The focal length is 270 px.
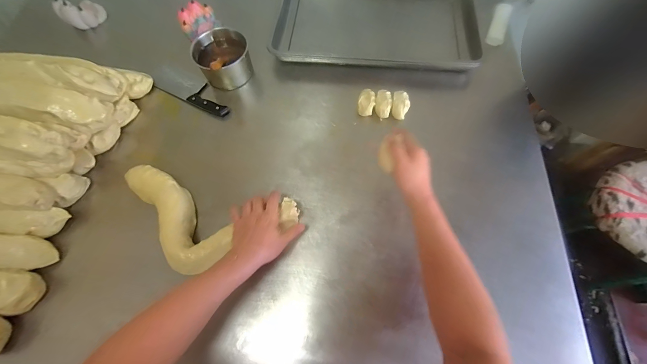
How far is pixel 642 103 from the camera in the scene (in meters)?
1.00

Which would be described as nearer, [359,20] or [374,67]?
[374,67]

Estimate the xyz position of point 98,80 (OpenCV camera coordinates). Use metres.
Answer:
(-0.549, -0.248, 0.665)

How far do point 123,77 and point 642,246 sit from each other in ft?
4.91

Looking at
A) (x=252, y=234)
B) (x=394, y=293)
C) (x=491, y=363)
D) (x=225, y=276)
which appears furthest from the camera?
(x=394, y=293)

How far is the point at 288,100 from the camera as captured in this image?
90.2cm

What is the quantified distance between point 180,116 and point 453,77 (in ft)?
2.65

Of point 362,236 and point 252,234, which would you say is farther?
point 362,236

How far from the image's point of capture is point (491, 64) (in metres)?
0.83

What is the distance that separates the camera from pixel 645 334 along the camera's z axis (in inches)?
41.42

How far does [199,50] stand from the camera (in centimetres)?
77.9

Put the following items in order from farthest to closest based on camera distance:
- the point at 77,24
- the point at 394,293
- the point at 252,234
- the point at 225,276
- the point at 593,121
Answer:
the point at 593,121 > the point at 77,24 > the point at 394,293 > the point at 252,234 > the point at 225,276

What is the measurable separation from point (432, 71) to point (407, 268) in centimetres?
58.3

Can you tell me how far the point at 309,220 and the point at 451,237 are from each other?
298 mm

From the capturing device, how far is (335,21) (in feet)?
3.54

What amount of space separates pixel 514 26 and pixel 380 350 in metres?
1.16

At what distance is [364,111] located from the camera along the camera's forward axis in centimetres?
71.7

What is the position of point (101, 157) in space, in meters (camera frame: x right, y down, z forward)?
(-0.590, -0.064, 0.722)

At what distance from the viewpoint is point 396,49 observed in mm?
1129

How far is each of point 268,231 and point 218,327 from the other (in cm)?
21.8

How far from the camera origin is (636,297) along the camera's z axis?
1.03 m

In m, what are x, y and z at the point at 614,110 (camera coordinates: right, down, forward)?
(1.144, -0.282, 1.069)

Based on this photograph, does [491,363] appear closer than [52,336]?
Yes
